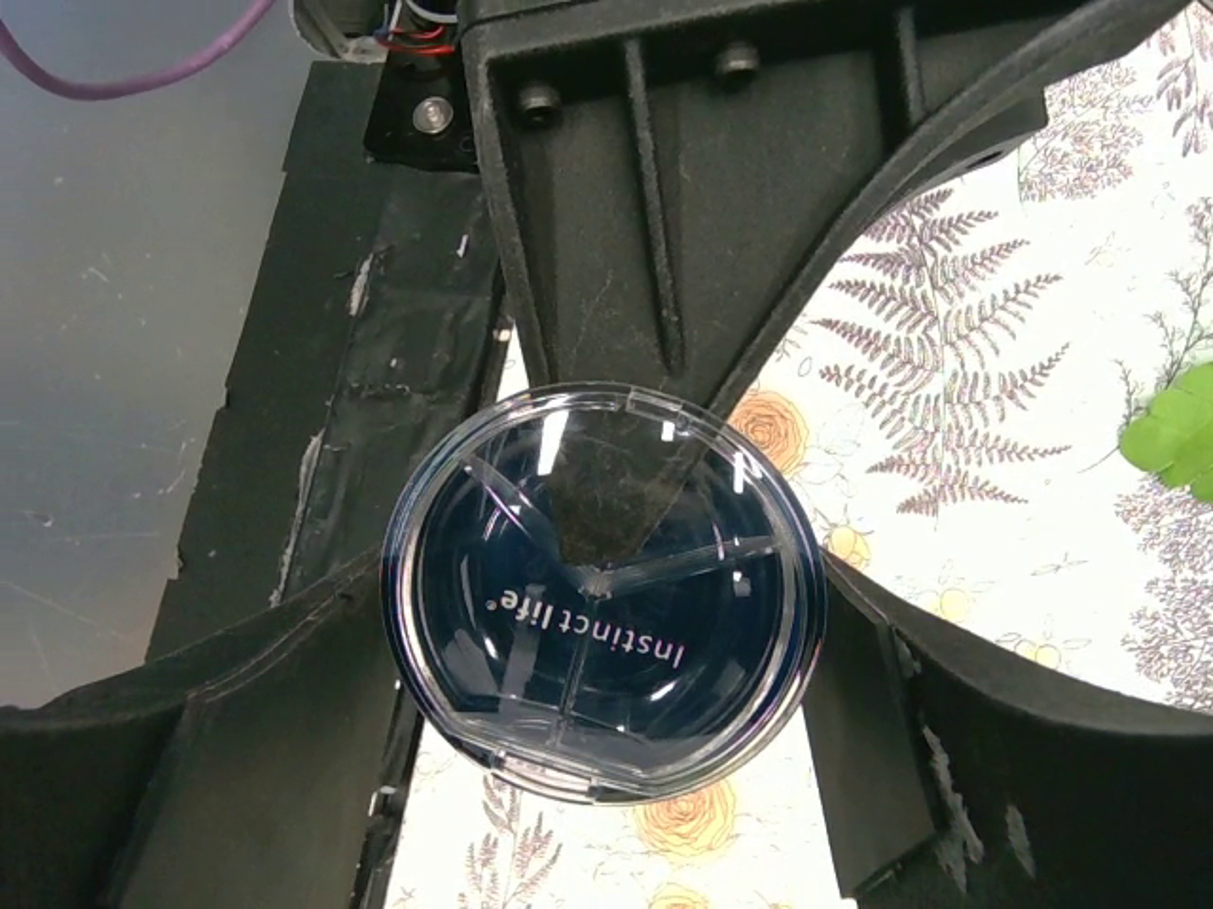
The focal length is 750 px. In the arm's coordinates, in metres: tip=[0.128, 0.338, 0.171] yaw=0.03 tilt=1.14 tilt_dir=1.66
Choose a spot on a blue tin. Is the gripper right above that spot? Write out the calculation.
Blue tin: pixel (626, 663)
Where the gripper would land: (600, 558)
Offset right in the image ≈ 0.007 m
Offset up in the image ≈ -0.020 m
Image right, in the arm's axes = (cos(yaw), sin(yaw)) = (cos(0.03), sin(0.03)) = (1.000, 0.030)
Image up, in the arm's axes = (-sin(yaw), cos(yaw)) = (-0.030, 1.000)
Move = offset right × image right + offset up × image up = 0.007 × (1.000, 0.030) + (-0.020) × (-0.030, 1.000) = (0.008, -0.020) m
New position = tip + move = (0.128, 0.338) + (0.008, -0.020) = (0.136, 0.318) m
Length of the move = √(0.008² + (-0.020)²) = 0.022 m
Lined up (within 0.02 m)? 0.022 ≥ 0.02, so no
